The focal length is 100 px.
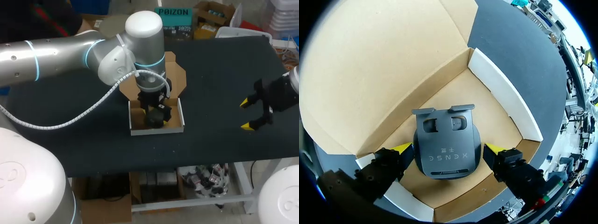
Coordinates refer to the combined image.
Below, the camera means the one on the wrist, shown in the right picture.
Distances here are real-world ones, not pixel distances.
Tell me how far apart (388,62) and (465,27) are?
78 mm

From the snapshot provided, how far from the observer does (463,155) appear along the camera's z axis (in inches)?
3.57

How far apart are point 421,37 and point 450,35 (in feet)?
0.09

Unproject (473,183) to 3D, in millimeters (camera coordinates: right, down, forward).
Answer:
(34, 102, 105)

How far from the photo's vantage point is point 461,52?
0.277 feet

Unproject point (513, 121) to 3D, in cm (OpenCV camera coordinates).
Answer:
(8.9, 1.7, 11.5)

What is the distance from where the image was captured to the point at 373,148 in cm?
9.5

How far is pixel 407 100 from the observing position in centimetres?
8.5

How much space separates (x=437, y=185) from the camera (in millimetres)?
103

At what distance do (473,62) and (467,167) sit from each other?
0.375 feet

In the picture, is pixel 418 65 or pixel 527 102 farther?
pixel 527 102

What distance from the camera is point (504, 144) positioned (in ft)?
0.37

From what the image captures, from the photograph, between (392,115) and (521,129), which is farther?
(521,129)

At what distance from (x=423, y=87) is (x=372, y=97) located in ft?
0.16

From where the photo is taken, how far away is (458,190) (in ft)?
0.34

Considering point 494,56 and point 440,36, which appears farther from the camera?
point 494,56

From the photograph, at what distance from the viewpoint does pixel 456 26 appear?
0.07 metres
